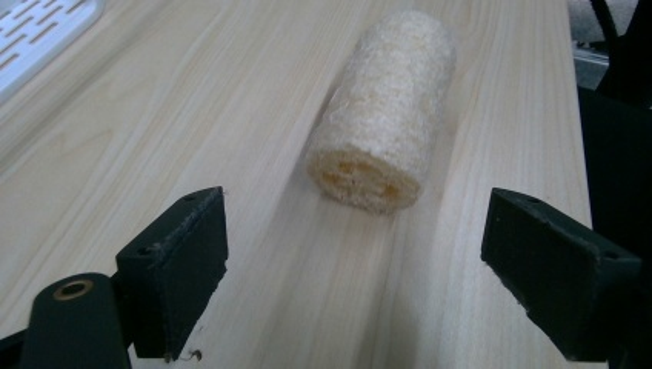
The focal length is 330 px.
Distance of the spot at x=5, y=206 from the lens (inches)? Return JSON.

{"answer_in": 5.9}

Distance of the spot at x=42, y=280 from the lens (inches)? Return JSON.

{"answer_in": 5.2}

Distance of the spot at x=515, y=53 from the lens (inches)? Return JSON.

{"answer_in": 8.3}

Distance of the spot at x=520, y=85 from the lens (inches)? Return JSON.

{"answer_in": 7.7}

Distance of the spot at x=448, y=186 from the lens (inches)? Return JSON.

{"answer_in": 6.3}

